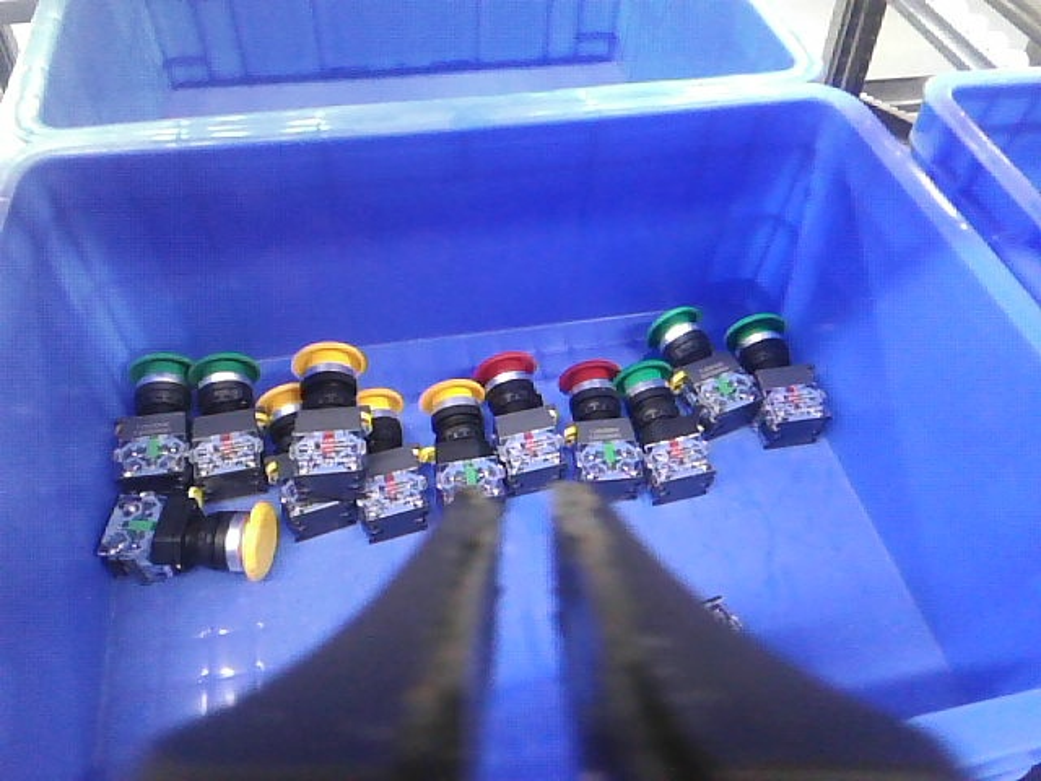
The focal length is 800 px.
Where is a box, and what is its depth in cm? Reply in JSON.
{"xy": [117, 72], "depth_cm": 54.5}
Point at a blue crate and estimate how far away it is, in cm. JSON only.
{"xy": [875, 552], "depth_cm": 43.0}
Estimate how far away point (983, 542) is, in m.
0.36
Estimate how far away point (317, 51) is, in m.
0.69
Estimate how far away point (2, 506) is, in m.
0.30
